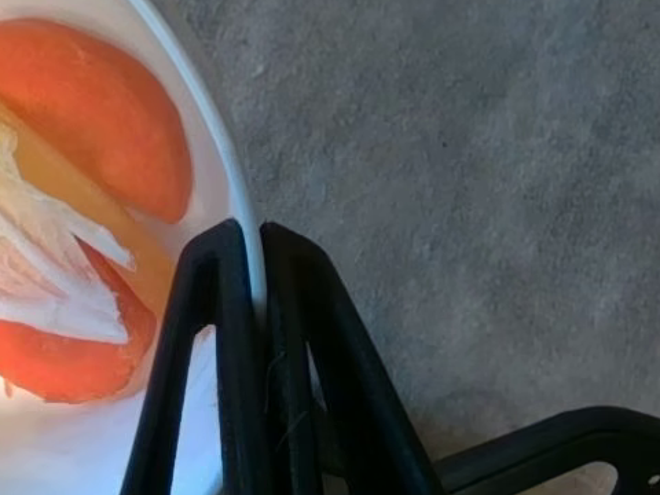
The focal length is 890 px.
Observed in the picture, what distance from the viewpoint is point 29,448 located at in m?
0.157

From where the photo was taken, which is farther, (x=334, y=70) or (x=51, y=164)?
(x=334, y=70)

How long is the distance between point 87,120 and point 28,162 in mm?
12

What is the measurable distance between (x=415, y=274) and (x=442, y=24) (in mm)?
207

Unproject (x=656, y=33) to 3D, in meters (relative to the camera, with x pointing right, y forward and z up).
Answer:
(0.246, 0.736, 0.164)

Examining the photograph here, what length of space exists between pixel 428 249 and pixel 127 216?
64.5 cm

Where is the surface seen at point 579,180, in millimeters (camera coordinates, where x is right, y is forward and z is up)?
(198, 766, 53)

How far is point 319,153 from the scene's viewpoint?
0.751m

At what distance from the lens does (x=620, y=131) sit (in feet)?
2.479

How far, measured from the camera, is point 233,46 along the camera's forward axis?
72.3 cm

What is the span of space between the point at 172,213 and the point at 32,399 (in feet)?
0.163

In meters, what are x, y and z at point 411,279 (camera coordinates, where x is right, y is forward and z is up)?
(0.066, 0.782, -0.029)

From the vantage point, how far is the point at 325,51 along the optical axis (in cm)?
73.0

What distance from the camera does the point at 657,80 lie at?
2.445 feet

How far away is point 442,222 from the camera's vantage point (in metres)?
0.770

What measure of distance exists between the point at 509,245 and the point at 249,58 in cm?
26.8

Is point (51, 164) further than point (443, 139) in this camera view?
No

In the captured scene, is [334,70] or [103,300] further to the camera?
[334,70]

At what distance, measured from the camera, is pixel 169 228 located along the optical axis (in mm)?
144

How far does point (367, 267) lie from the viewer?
2.548 feet
